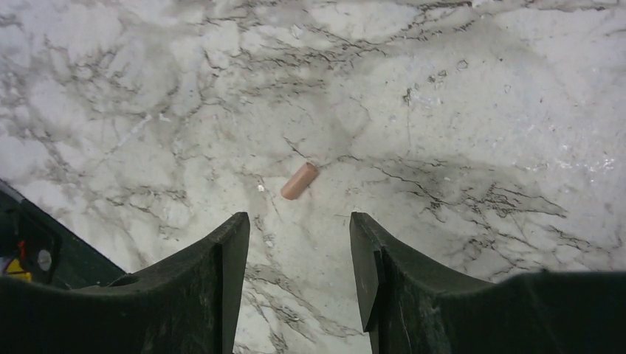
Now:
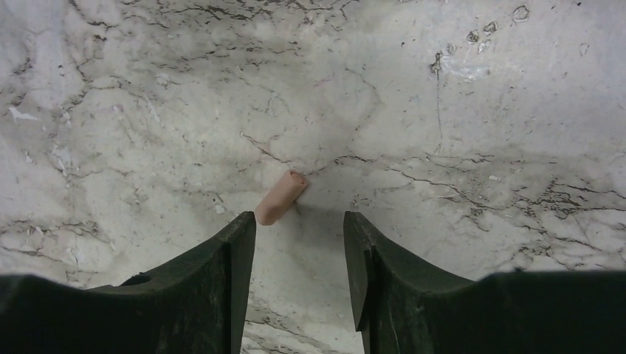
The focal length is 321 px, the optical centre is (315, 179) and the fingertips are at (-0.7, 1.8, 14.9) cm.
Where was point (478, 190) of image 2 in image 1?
[436, 188]
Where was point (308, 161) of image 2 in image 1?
[320, 158]
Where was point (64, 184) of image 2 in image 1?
[174, 163]
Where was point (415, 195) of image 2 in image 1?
[390, 188]
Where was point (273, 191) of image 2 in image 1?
[294, 177]
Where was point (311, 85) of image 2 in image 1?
[328, 107]
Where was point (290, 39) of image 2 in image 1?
[319, 78]
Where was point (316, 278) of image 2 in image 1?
[316, 249]
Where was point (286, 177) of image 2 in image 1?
[304, 168]
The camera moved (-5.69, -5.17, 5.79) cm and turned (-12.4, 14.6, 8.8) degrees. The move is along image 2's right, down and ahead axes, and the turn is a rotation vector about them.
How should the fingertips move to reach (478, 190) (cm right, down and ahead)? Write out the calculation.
Match in image 1: (436, 188)
Lens distortion: small
Without the rotation = (436, 188) rotated by (12.4, -14.6, -8.8) degrees = (345, 107)
Shift in x = 345 - 478 = -133 px
Pixels from centre = 345 - 315 = 30 px
Depth = (focal length · move right - pixels from centre · move ahead) / shift = (321 · (-5.69) - 30 · 5.79) / (-133) = (-1826.49 - 173.7) / (-133) = -2000.19 / (-133) = 15.0 cm
Right of the camera = (x - centre x) · depth / focal length = (478 - 315) · 15.0 / 321 = 7.6 cm
Down from the camera = (y - centre y) · depth / focal length = (190 - 179) · 15.0 / 321 = 0.5 cm
Offset = (right, down, depth) - fingertips = (7.6, 0.5, 15.0) - (-0.7, 1.8, 14.9) = (8.3, -1.3, 0.1) cm
Between the fingers? no
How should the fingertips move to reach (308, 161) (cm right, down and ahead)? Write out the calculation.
Match in image 1: (320, 158)
Lens distortion: small
Without the rotation = (320, 158) rotated by (12.4, -14.6, -8.8) degrees = (226, 90)
Shift in x = 226 - 308 = -82 px
Pixels from centre = 226 - 315 = -89 px
Depth = (focal length · move right - pixels from centre · move ahead) / shift = (321 · (-5.69) - (-89) · 5.79) / (-82) = (-1826.49 - (-515.31)) / (-82) = -1311.18 / (-82) = 16.0 cm
Right of the camera = (x - centre x) · depth / focal length = (308 - 315) · 16.0 / 321 = -0.3 cm
Down from the camera = (y - centre y) · depth / focal length = (161 - 179) · 16.0 / 321 = -0.9 cm
Offset = (right, down, depth) - fingertips = (-0.3, -0.9, 16.0) - (-0.7, 1.8, 14.9) = (0.4, -2.7, 1.1) cm
Between the fingers? no
